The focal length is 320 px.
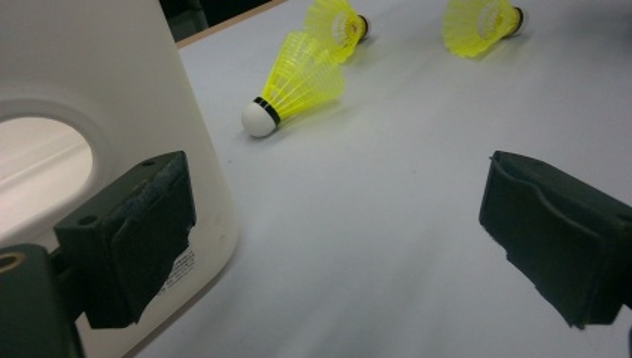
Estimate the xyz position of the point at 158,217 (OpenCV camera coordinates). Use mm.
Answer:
(-37, 9, 76)

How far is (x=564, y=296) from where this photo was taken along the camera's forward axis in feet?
0.223

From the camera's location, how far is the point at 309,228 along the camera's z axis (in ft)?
0.598

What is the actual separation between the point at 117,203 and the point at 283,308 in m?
0.102

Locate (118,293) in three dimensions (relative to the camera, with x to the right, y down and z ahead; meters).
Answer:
(-0.039, 0.023, 0.064)

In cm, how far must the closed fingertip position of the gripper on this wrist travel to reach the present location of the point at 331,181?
10.2

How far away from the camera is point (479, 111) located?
248 millimetres

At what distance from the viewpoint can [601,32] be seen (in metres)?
0.326

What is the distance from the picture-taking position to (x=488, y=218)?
0.292 feet

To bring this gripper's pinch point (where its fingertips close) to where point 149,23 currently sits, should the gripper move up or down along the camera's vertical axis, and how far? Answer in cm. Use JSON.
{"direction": "up", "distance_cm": 5.0}

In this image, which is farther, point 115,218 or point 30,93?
point 30,93

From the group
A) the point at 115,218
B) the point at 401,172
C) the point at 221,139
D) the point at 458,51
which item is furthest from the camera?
the point at 458,51

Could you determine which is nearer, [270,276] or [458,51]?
[270,276]

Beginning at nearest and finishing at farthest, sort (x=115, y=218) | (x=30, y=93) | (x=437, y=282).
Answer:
(x=115, y=218)
(x=30, y=93)
(x=437, y=282)

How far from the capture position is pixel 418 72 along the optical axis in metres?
0.307

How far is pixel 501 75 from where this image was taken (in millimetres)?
286

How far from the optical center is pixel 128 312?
0.217ft

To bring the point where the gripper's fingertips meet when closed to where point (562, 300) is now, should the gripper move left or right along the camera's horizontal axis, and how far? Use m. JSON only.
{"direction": "right", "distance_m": 0.048}

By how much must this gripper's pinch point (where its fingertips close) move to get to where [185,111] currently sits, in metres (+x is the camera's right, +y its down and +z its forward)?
(-0.060, -0.024, 0.028)

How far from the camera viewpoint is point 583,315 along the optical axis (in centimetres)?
6.4

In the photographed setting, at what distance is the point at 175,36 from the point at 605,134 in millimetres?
1918

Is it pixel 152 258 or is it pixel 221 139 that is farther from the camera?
pixel 221 139

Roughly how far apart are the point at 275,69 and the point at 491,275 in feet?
0.674

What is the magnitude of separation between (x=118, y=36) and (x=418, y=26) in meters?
0.376

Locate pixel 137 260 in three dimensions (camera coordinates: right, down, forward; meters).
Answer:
(-0.038, 0.017, 0.068)

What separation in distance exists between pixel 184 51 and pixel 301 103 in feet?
0.881

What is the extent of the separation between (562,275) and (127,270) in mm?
90
